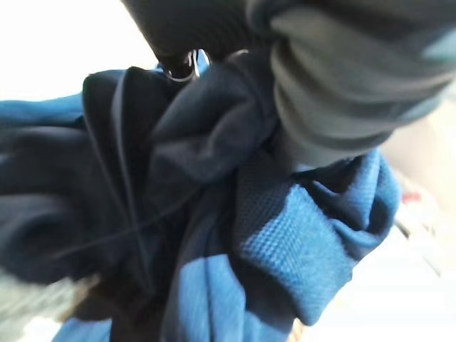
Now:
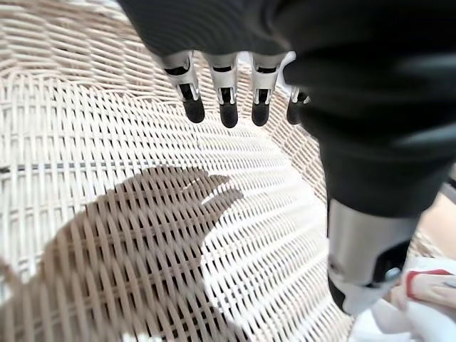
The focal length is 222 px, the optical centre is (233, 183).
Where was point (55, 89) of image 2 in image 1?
out of view
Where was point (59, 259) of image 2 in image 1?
out of view
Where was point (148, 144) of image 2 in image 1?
out of view
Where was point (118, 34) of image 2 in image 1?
out of view
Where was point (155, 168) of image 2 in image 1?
out of view
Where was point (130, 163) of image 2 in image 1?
out of view
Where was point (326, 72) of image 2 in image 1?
on the gripper
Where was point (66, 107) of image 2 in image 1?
out of view
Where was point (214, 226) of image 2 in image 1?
out of view
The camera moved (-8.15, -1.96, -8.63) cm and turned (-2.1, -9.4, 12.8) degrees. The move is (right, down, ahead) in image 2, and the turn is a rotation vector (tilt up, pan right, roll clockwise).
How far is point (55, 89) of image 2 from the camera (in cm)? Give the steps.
Same point in image 1: out of view, so can't triangulate
Depth ≈ 15.9 cm
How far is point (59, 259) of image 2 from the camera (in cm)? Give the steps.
Same point in image 1: out of view, so can't triangulate
Depth ≈ 10.2 cm
